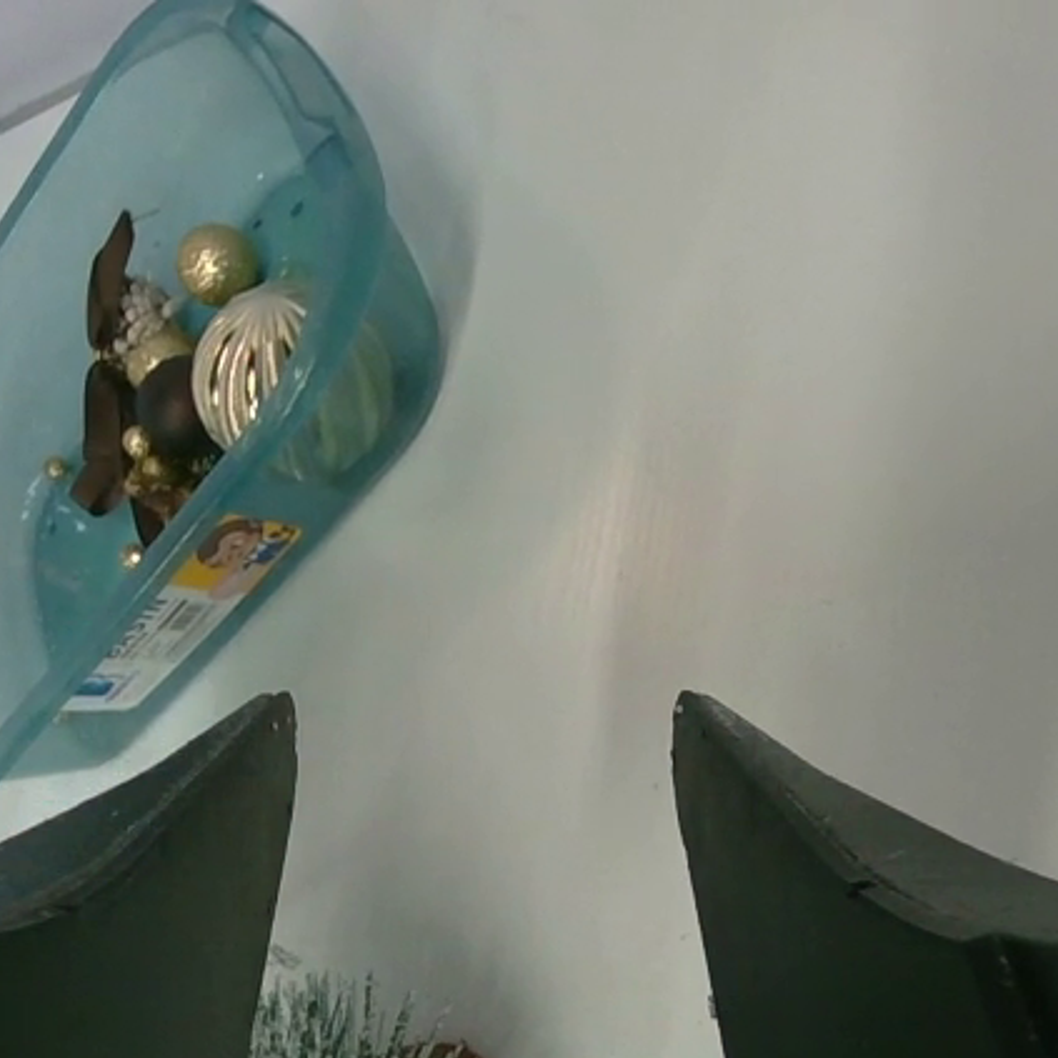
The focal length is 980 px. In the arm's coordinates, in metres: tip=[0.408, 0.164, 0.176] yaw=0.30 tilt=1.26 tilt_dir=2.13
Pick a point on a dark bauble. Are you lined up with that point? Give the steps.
Dark bauble: at (163, 401)
Going straight down, the gripper lands at: (842, 793)
Error right in the image ≈ -0.263 m
Error up in the image ≈ 0.184 m
Image right, in the arm's axes = (cos(yaw), sin(yaw)) = (cos(0.30), sin(0.30)) = (0.955, 0.296)
Image up, in the arm's axes = (-sin(yaw), cos(yaw)) = (-0.296, 0.955)
Move = error right · image right + error up · image up = -0.263 · (0.955, 0.296) + 0.184 · (-0.296, 0.955) = (-0.306, 0.098) m
Goal = tip + move = (0.408, 0.164) + (-0.306, 0.098) = (0.102, 0.262) m
Distance to move = √((-0.306)² + 0.098²) = 0.321 m
Lined up (within 0.02 m)? 0.321 ≥ 0.02, so no
